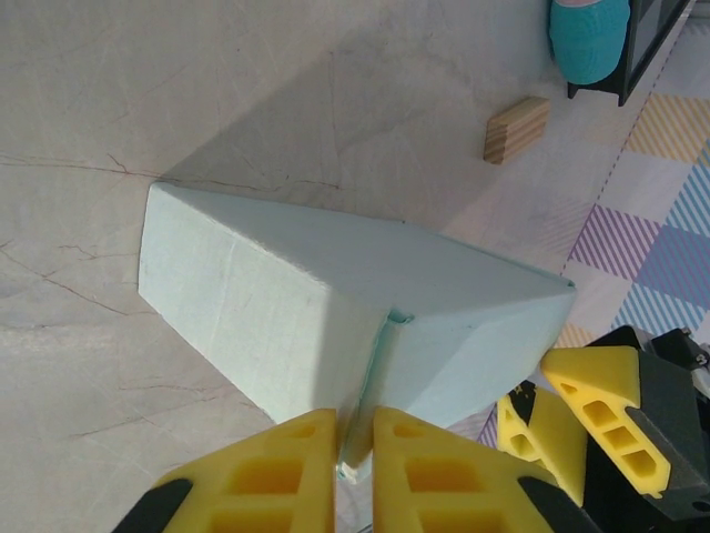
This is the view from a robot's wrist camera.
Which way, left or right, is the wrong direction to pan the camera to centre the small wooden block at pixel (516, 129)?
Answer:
left
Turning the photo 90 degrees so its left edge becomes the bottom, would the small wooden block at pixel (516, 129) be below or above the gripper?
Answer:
above
